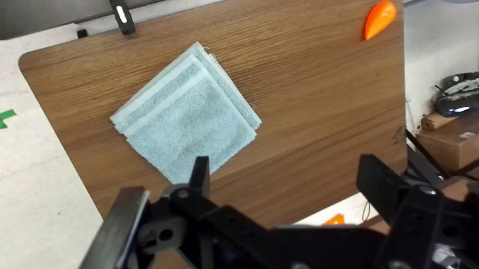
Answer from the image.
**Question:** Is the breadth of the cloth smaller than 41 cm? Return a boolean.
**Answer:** true

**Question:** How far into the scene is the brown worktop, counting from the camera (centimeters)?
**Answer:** ~49.8 cm

